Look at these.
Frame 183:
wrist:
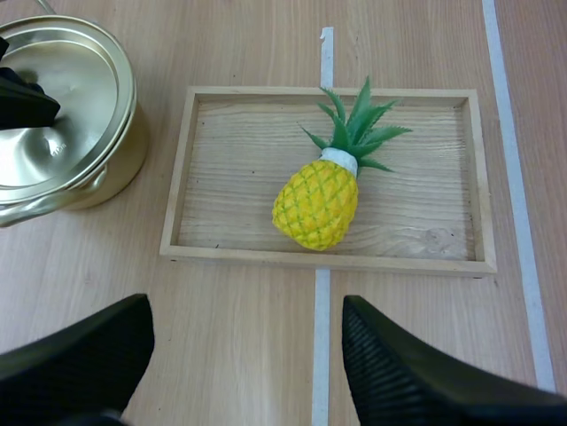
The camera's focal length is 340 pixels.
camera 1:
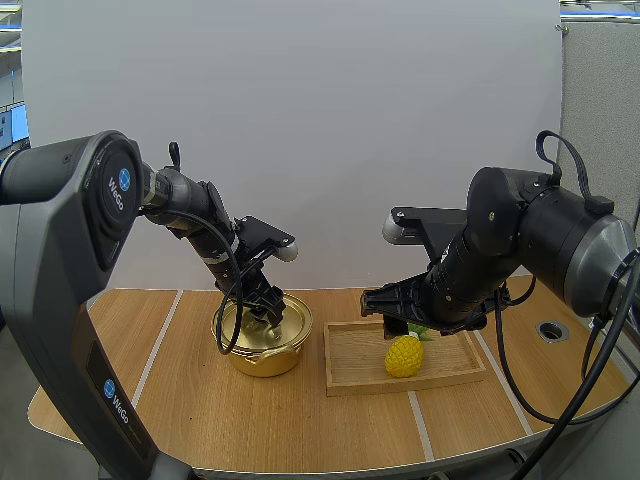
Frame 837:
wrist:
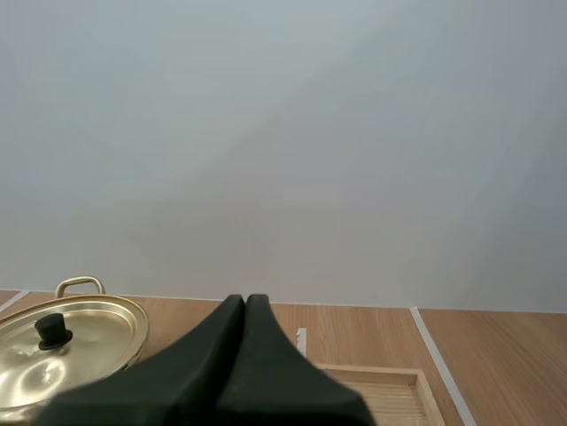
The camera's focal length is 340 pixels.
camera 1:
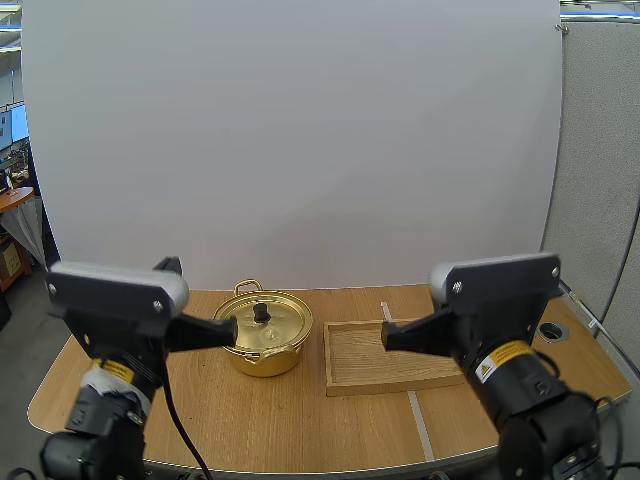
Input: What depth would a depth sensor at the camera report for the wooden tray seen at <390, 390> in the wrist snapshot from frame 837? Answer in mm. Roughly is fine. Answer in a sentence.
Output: Its depth is about 353 mm.
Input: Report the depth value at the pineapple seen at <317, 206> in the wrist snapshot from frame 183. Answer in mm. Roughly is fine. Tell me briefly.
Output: About 234 mm from the camera.
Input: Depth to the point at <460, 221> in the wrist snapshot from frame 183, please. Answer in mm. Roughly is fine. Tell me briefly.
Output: Roughly 281 mm from the viewpoint.
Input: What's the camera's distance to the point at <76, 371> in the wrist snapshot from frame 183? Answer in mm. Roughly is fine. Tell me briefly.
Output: About 76 mm from the camera.
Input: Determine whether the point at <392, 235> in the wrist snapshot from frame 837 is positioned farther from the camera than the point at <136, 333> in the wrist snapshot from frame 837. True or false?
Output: true
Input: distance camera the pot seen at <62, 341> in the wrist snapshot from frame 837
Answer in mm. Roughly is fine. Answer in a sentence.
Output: It's 319 mm away.
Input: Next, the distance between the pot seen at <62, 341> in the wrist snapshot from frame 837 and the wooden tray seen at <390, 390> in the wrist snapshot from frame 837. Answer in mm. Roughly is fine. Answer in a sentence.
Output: It's about 326 mm.
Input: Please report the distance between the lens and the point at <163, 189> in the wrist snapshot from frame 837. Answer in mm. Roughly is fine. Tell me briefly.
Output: Estimated at 476 mm.
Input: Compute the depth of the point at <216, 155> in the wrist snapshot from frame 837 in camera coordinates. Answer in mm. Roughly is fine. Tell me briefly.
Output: Approximately 456 mm.
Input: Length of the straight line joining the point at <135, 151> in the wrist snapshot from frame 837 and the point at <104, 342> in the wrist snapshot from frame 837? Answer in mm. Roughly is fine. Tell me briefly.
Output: Around 248 mm.
